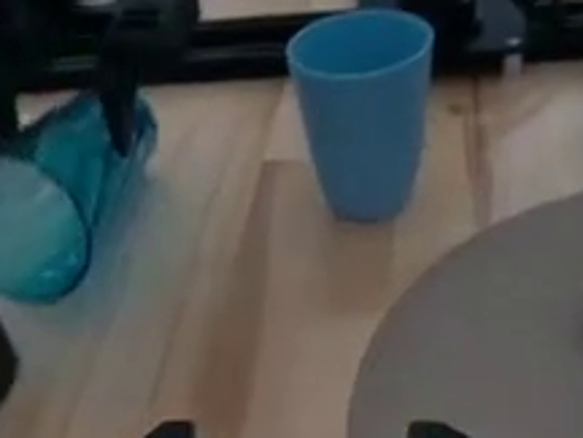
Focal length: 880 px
Prompt: Locate the fallen teal tumbler with one point.
Response: <49, 198>

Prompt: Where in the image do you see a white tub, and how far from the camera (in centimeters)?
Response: White tub not found

